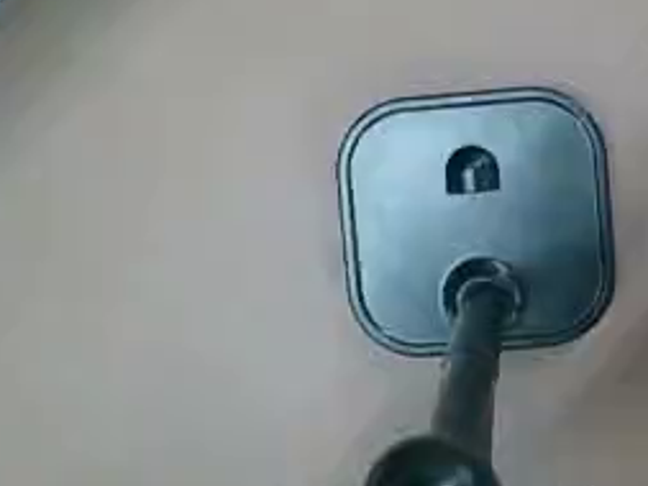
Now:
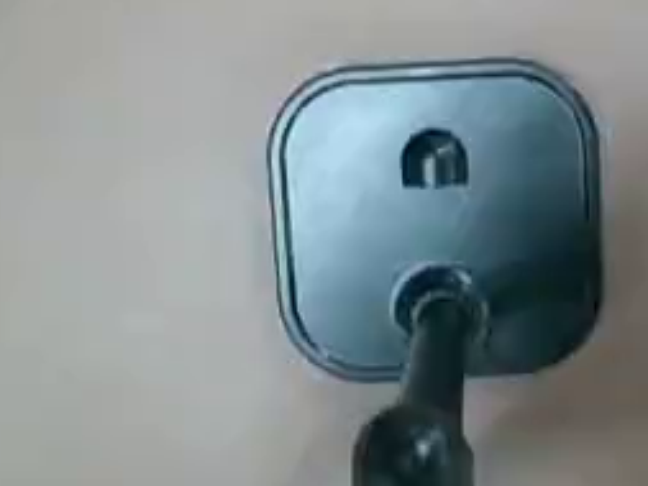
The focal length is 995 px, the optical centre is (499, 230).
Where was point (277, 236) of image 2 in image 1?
[346, 237]
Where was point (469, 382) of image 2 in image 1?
[504, 353]
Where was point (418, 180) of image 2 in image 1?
[459, 188]
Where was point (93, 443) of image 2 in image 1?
[196, 415]
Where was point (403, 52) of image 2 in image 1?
[444, 85]
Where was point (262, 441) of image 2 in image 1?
[335, 409]
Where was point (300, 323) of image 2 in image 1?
[365, 308]
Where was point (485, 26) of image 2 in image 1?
[510, 62]
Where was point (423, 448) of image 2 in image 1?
moved
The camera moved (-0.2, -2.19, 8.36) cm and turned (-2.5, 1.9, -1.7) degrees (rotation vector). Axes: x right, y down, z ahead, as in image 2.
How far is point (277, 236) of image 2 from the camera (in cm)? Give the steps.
In image 1: (346, 237)
Lens distortion: small
Corrected for the turn = (346, 237) rotated by (2.5, -1.9, 1.7) degrees = (312, 188)
Disparity in y = 188 − 236 = -48 px
Pixels from centre = 188 − 230 = -42 px
Depth = (focal length × move down − pixels from centre × move ahead) / disparity = (995 × (-2.19) − (-42) × 8.36) / (-48) = (-2179.05 − (-351.12)) / (-48) = -1827.93 / (-48) = 38.1 cm
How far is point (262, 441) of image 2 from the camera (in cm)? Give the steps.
In image 1: (335, 409)
Lens distortion: small
Corrected for the turn = (335, 409) rotated by (2.5, -1.9, 1.7) degrees = (298, 360)
Disparity in y = 360 − 441 = -81 px
Pixels from centre = 360 − 230 = 130 px
Depth = (focal length × move down − pixels from centre × move ahead) / disparity = (995 × (-2.19) − 130 × 8.36) / (-81) = (-2179.05 − 1086.8) / (-81) = -3265.85 / (-81) = 40.3 cm
